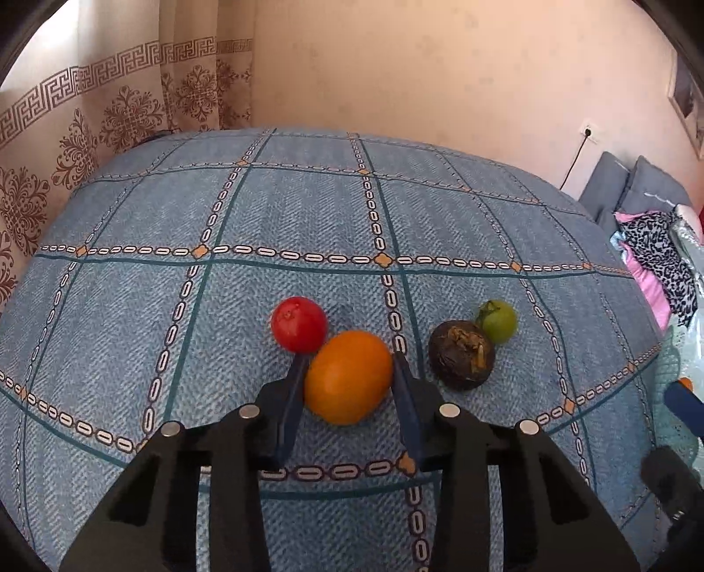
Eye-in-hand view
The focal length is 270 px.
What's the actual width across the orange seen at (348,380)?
Approximately 0.033 meters

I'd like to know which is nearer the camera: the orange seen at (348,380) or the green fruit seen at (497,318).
The orange

